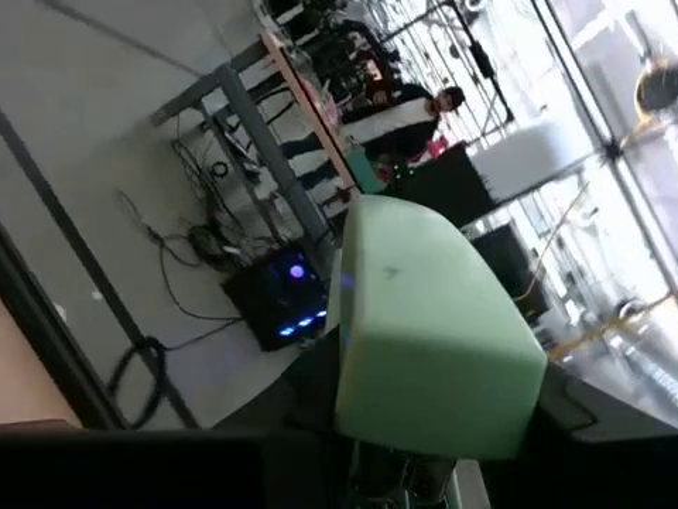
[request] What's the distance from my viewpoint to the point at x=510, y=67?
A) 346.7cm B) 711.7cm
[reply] A
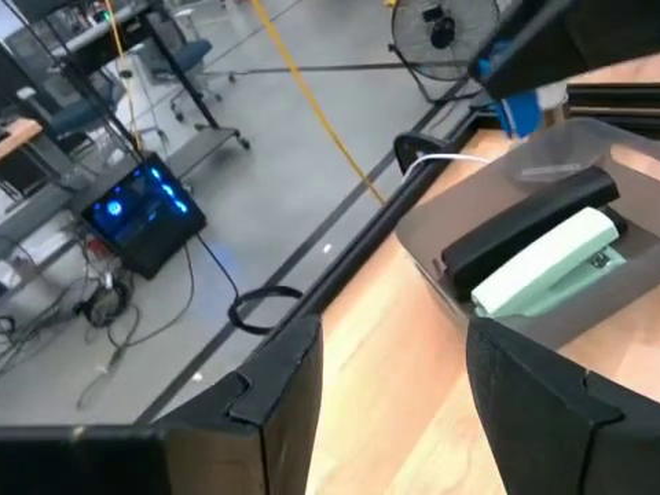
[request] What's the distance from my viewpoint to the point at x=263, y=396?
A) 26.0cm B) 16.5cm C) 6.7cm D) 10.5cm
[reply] C
